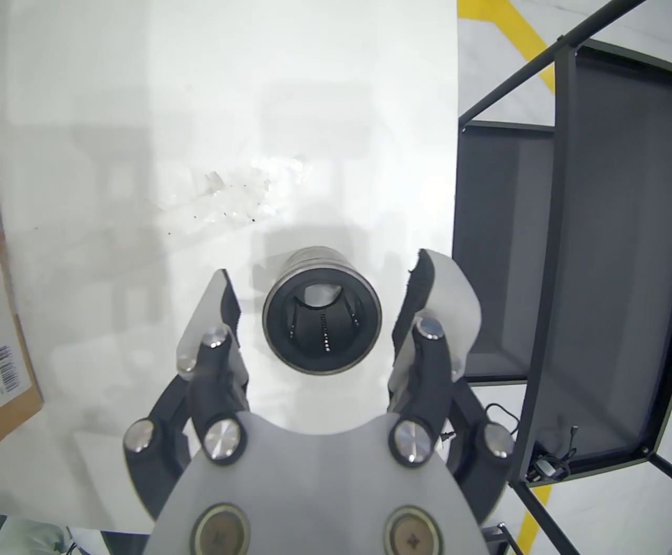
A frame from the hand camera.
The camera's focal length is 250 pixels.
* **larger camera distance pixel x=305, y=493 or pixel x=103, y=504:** Pixel x=103, y=504
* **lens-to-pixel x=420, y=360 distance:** 3.1 inches
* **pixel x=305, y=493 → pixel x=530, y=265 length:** 37.7 inches
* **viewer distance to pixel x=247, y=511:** 1.8 inches
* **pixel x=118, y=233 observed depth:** 6.2 inches
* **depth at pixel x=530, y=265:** 29.7 inches
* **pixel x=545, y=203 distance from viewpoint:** 28.6 inches
